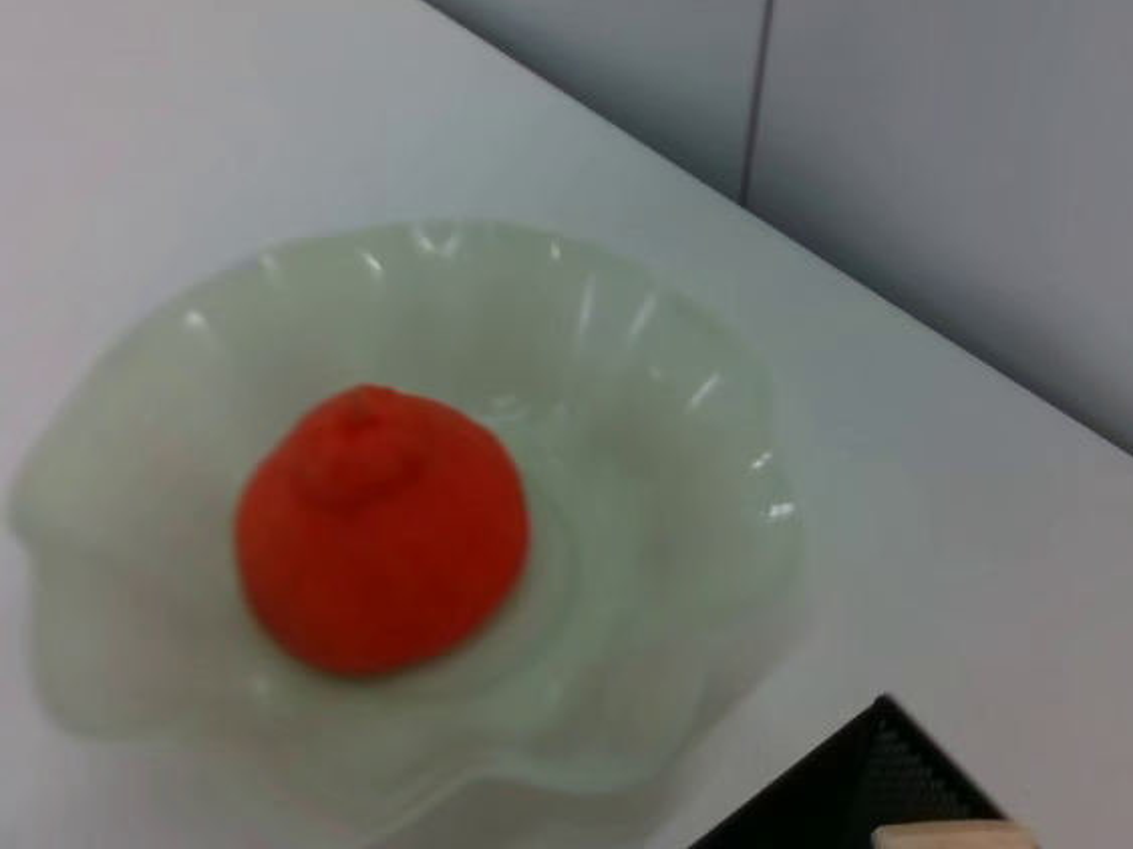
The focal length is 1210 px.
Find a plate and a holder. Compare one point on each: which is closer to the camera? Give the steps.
Plate: at (687, 407), depth: about 43.4 cm
Holder: at (838, 811), depth: about 26.2 cm
Comparison: 26.2 < 43.4
Answer: holder
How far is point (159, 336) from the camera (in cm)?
39.1
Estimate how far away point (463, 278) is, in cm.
43.3
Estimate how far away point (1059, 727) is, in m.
0.366
